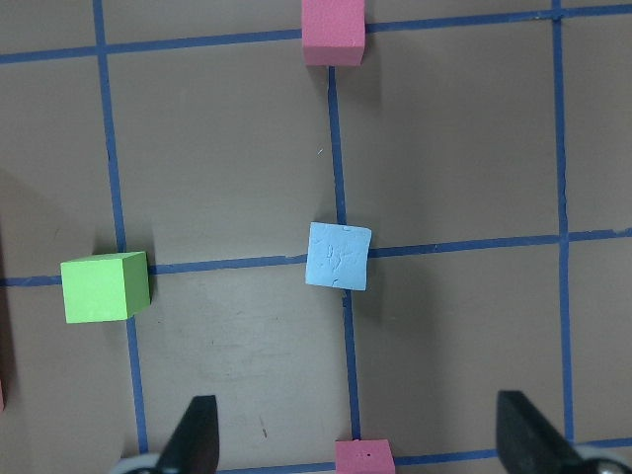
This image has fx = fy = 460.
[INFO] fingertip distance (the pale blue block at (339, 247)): 0.30 metres
